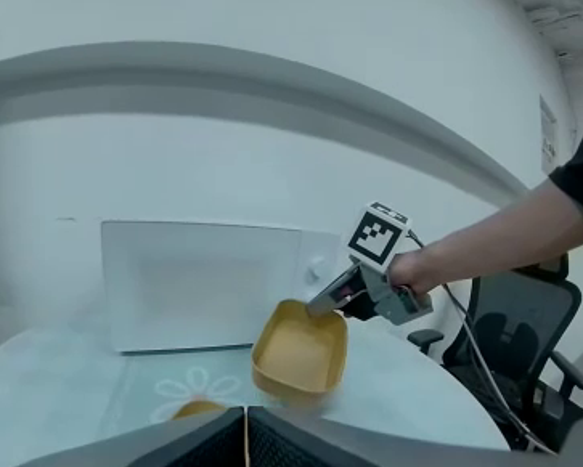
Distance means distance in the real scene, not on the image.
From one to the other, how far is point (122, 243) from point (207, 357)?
0.875 ft

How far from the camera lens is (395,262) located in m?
0.325

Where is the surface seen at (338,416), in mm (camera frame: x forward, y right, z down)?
(310, 85, 275)

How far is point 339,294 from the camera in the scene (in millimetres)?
347

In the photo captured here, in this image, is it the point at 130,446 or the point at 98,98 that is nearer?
the point at 130,446

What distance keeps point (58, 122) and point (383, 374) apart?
3.775ft

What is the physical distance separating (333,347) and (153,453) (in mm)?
351

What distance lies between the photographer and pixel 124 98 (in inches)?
25.15

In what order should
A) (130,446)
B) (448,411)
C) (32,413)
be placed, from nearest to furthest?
(130,446) → (32,413) → (448,411)

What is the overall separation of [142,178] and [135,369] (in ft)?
1.929

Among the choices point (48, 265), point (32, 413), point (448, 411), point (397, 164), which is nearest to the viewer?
point (32, 413)

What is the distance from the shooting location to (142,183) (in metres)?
0.682

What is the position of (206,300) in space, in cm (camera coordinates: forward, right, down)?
(40.7, -15.3, 12.0)

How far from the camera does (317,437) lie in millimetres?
67

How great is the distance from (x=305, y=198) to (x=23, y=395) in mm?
910

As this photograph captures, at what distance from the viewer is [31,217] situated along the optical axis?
54.0 centimetres

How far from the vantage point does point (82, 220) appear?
0.614 metres

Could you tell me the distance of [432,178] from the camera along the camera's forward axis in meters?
1.096

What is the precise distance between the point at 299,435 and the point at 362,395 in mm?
389

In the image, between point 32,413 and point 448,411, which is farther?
point 448,411

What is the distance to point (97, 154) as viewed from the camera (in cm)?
62.2

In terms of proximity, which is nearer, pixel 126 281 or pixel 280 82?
pixel 126 281

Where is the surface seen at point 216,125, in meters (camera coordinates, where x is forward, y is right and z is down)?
(0.752, -0.228, -0.354)
